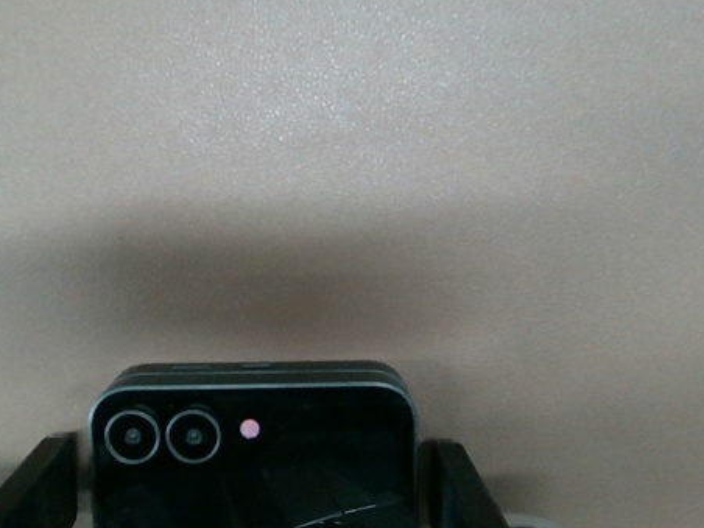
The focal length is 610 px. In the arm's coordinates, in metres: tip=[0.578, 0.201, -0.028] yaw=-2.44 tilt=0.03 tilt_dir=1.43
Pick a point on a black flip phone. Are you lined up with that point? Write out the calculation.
Black flip phone: at (254, 502)
Going straight down, the gripper lands at: (255, 454)
Gap right in the picture ≈ 0.003 m
Gap up in the picture ≈ 0.005 m, after correcting for the viewing angle (in raw pixels, the point is below the landing spot)
Picture right, in the arm's axes = (cos(yaw), sin(yaw)) = (cos(-2.44), sin(-2.44)) = (-0.764, -0.645)
Picture up, in the arm's axes = (-sin(yaw), cos(yaw)) = (0.645, -0.764)
Move = gap right * picture right + gap up * picture up = 0.003 * (-0.764, -0.645) + 0.005 * (0.645, -0.764) = (0.001, -0.006) m
Target = tip + move = (0.578, 0.201) + (0.001, -0.006) = (0.579, 0.195) m
Length of the move = sqrt(0.001^2 + (-0.006)^2) = 0.006 m
Lined up (within 0.02 m)? 0.006 < 0.02, so yes
